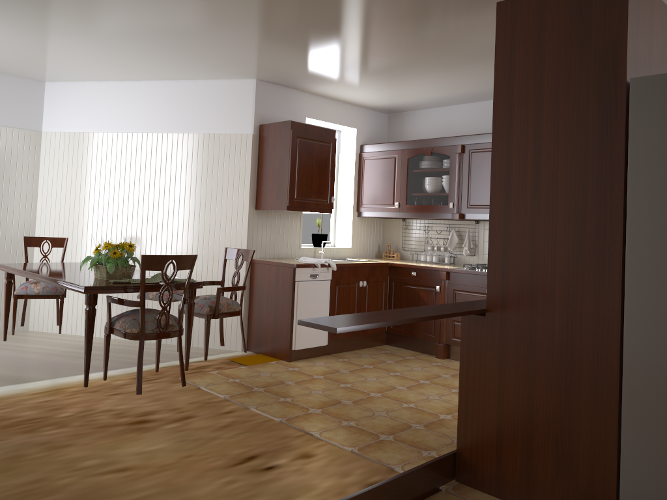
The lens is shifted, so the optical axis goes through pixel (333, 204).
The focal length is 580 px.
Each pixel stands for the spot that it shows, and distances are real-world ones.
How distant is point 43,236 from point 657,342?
211 inches

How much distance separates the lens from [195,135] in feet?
17.5

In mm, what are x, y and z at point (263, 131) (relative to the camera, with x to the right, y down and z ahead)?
(-634, -659, 5213)

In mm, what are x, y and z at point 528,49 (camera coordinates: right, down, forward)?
(846, -669, 2498)

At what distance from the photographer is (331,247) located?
595 centimetres

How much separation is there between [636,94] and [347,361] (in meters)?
3.37

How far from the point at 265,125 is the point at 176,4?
5.91 feet

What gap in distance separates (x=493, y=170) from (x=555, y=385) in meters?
0.94

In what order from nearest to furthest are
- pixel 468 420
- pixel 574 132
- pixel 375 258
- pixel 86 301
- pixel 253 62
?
1. pixel 574 132
2. pixel 468 420
3. pixel 86 301
4. pixel 253 62
5. pixel 375 258

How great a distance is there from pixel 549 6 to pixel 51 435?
10.4 ft

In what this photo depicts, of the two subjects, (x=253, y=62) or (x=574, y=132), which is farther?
(x=253, y=62)

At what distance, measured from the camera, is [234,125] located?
5251mm

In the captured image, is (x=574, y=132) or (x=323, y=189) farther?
(x=323, y=189)

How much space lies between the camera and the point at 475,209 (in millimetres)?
5157

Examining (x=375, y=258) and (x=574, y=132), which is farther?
(x=375, y=258)

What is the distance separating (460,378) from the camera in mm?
2637

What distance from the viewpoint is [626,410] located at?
7.01 feet

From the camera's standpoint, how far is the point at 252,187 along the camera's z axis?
205 inches

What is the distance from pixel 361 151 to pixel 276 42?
2247mm

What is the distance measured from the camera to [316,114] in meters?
5.76

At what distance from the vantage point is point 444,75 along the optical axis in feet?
15.8

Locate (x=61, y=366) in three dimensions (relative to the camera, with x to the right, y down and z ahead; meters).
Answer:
(-2.04, 1.22, 4.32)

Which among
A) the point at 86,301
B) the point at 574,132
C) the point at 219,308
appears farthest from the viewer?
the point at 219,308
